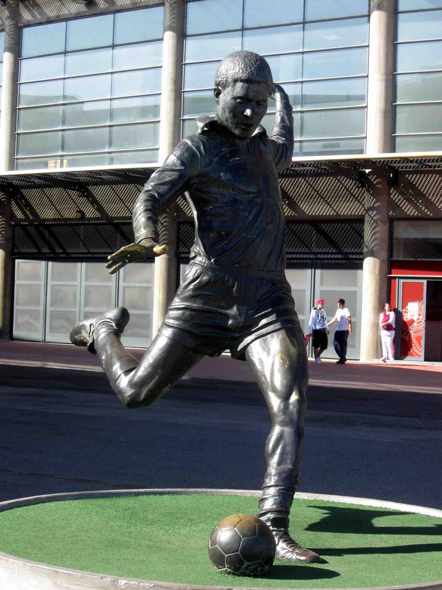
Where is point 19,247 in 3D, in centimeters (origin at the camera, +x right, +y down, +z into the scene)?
(-708, -166, 3114)

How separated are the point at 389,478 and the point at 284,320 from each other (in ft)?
13.5

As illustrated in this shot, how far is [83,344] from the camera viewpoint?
538cm

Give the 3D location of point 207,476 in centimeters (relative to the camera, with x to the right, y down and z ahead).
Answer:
(-12, 161, 788)

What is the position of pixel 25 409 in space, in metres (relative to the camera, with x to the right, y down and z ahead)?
(-2.71, 1.58, 12.29)

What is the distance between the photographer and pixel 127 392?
4.63 metres

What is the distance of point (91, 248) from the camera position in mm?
29594

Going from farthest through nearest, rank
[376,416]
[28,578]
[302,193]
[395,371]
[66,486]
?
[302,193], [395,371], [376,416], [66,486], [28,578]

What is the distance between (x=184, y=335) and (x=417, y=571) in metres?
1.58

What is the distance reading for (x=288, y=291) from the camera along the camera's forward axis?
180 inches

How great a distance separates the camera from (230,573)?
12.9ft

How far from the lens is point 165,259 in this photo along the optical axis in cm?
2755

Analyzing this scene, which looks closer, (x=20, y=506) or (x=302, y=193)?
(x=20, y=506)

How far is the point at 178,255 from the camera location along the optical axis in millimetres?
28016

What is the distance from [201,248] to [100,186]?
83.5 ft

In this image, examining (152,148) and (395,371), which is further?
(152,148)

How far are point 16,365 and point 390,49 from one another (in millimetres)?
13169

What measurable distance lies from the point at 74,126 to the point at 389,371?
13.8 meters

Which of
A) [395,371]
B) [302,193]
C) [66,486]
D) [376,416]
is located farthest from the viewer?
[302,193]

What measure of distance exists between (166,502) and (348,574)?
74.0 inches

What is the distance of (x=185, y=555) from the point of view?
4.27 metres

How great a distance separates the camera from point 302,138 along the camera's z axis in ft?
83.9

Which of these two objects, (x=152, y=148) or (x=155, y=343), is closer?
(x=155, y=343)
